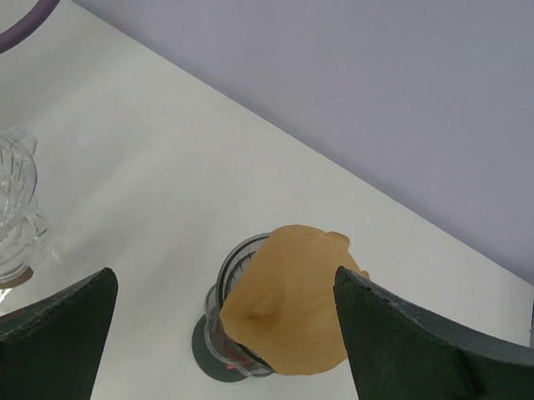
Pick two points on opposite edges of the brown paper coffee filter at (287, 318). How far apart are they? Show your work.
Actual size ≈ 9.7 cm
Edge pixels: (274, 369), (311, 228)
Size in the image = sqrt((311 - 274)^2 + (369 - 228)^2) = 146 px
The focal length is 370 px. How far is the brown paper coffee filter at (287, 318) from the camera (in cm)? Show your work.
Distance from the camera = focal length * actual size / size in the image = 370 * 9.7 / 146 = 24.6 cm
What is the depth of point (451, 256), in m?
0.60
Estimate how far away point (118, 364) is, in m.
0.41
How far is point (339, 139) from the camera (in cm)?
59.7
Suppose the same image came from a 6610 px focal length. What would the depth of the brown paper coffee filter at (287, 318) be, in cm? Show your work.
Distance from the camera = focal length * actual size / size in the image = 6610 * 9.7 / 146 = 439.2 cm
